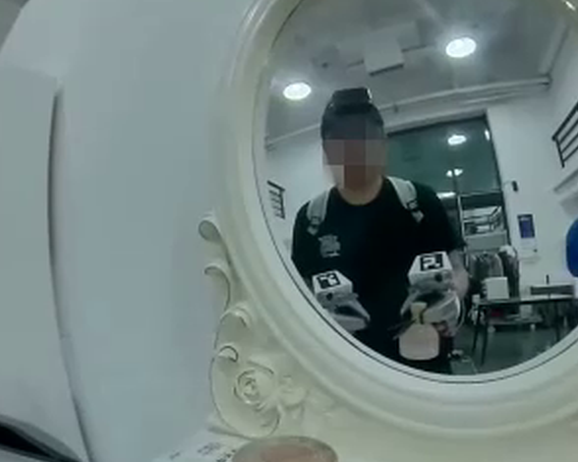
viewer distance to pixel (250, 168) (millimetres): 406
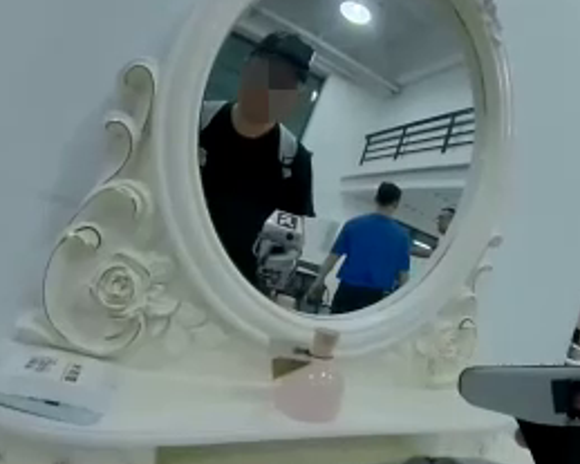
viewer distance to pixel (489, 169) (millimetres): 542
